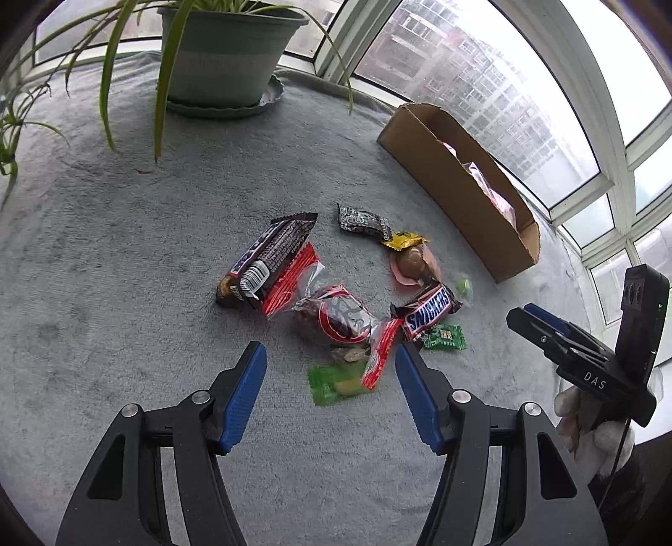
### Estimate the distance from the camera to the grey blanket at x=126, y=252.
0.125 m

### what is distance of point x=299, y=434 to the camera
0.129 m

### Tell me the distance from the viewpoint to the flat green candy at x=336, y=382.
0.149 m

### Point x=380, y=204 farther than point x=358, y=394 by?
0.085 m

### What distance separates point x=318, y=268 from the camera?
0.158 m

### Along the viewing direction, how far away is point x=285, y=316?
0.156 m

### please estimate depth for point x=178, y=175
0.161 m

